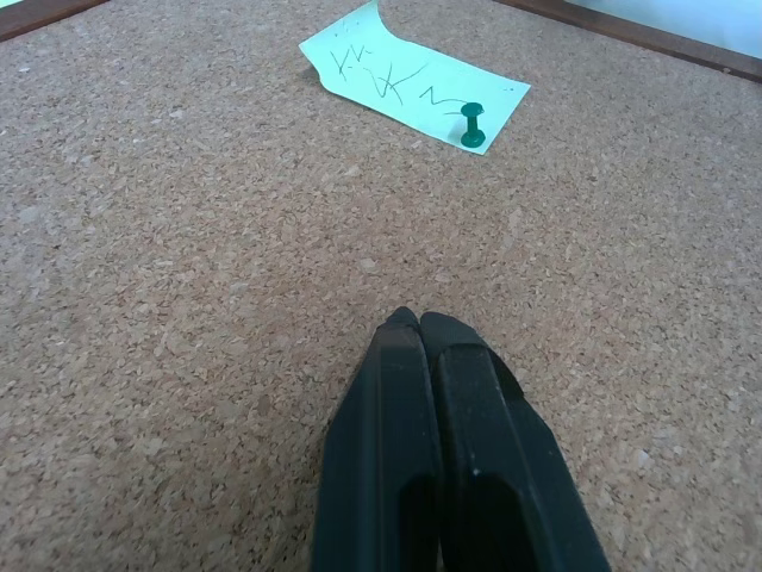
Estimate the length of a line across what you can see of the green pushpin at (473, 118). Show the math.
Real size ~ 1.4 cm
Endpoints: (473, 103), (473, 147)
Size in the image = 147 - 103 = 44 px
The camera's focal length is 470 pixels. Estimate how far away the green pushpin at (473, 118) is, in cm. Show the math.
Depth = focal length * real size / size in the image = 470 * 1.4 / 44 = 15.0 cm
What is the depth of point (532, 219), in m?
0.133
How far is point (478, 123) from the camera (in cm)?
16.0
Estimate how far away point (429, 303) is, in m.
0.112
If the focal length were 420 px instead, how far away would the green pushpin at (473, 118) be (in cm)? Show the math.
Depth = focal length * real size / size in the image = 420 * 1.4 / 44 = 13.4 cm
